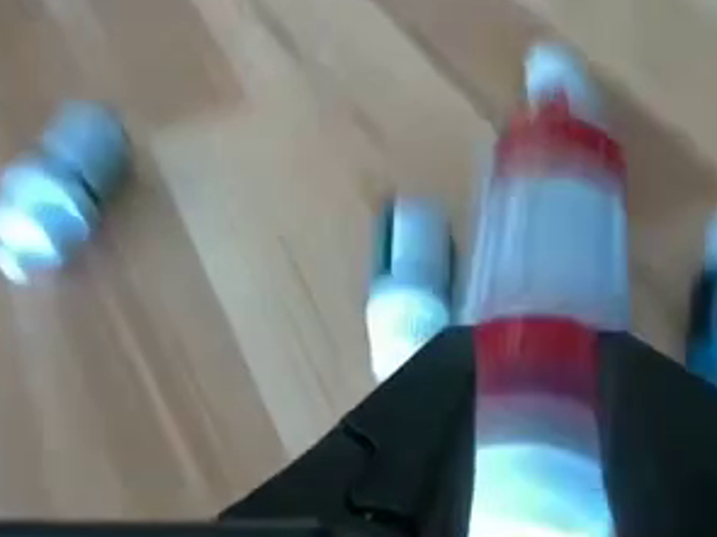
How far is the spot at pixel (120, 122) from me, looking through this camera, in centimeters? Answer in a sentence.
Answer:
From where the picture was taken, the spot at pixel (120, 122) is about 24.7 centimeters away.
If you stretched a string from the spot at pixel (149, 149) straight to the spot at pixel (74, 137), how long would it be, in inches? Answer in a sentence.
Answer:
A string stretched from the spot at pixel (149, 149) to the spot at pixel (74, 137) would measure 1.0 inches.
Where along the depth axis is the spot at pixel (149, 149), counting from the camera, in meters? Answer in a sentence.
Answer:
The estimated depth of the spot at pixel (149, 149) from the camera is 0.236 meters.
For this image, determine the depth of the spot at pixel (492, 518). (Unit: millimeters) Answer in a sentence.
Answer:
The z-distance from the camera to the spot at pixel (492, 518) is 100 millimeters.
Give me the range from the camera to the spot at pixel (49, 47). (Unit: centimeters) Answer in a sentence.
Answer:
The estimated depth of the spot at pixel (49, 47) from the camera is 27.8 centimeters.
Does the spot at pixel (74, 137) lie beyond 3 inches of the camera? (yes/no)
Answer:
yes
